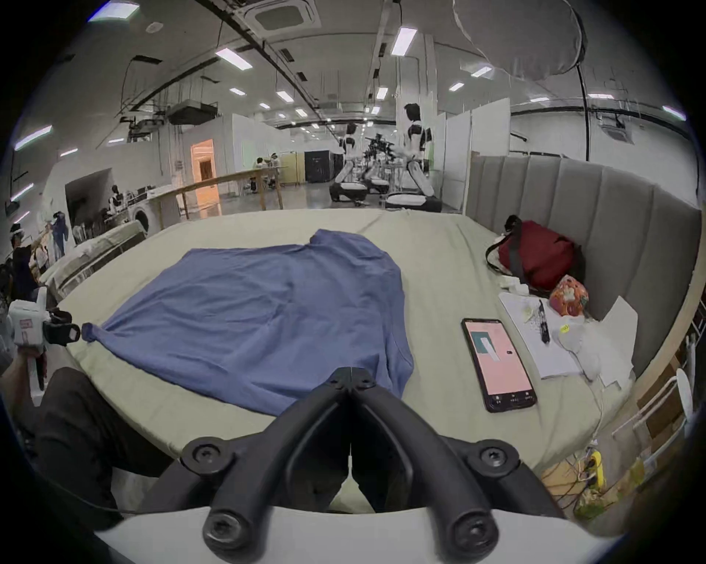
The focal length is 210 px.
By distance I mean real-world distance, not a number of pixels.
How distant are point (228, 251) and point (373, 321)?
51.3cm

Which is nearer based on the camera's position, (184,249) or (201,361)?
(201,361)

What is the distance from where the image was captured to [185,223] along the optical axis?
1.131 m

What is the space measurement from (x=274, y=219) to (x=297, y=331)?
2.622ft

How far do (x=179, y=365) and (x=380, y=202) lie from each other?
3.913 m

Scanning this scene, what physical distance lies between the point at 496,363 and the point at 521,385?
49mm

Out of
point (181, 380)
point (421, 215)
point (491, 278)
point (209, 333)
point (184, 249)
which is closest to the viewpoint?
point (181, 380)

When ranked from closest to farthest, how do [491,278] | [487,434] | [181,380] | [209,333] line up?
[487,434]
[181,380]
[209,333]
[491,278]

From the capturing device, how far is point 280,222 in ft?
2.833

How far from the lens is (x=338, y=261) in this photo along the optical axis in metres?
0.473

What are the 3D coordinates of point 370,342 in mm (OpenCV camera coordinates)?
(24, 83, 277)

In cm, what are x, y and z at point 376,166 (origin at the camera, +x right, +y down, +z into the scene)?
(57.2, -281.3, 456.9)

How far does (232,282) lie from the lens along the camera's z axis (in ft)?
1.343

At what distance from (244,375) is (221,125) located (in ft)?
26.935

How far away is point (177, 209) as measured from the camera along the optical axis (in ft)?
7.338

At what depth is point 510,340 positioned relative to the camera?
0.846 ft

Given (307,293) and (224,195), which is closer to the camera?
(307,293)

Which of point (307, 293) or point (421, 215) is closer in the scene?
point (307, 293)

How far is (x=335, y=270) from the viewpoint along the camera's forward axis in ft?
1.454

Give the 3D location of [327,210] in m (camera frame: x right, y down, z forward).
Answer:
(-0.137, -0.375, 1.049)

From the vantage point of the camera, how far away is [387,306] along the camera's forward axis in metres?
0.343

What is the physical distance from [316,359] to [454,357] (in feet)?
0.605

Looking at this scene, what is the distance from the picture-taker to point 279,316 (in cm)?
31.5
